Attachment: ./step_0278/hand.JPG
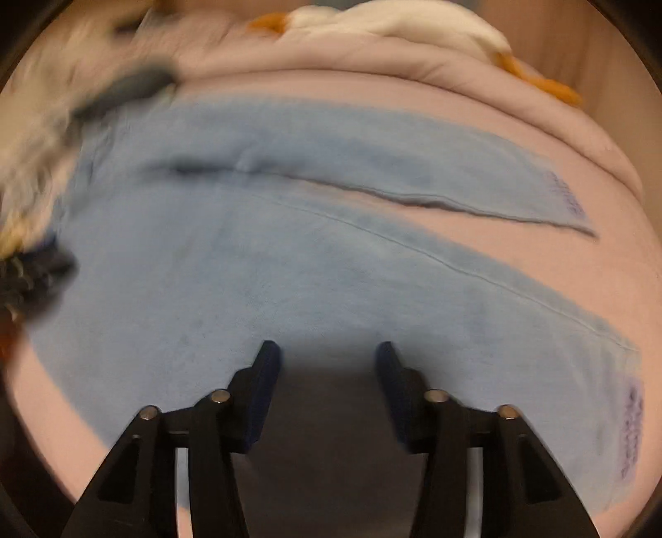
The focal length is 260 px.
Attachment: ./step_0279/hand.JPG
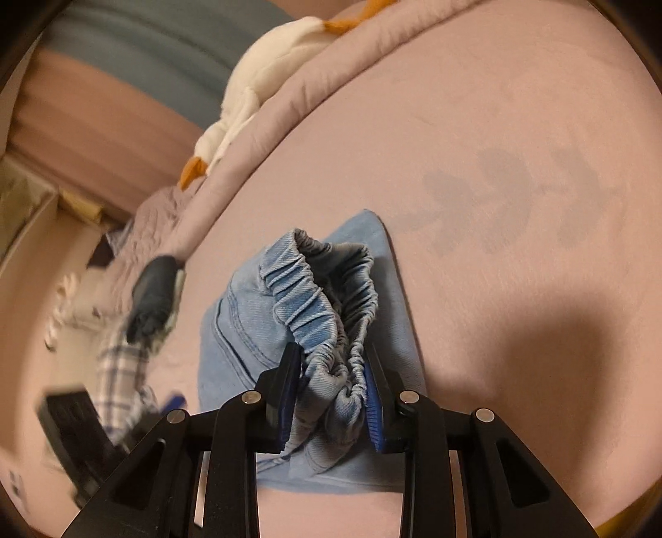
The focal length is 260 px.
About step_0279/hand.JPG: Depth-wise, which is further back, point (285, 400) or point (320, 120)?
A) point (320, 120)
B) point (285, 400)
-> A)
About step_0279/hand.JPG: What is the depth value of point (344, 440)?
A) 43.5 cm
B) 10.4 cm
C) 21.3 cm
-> B)
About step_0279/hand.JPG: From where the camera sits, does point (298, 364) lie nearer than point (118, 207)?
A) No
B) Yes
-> B)
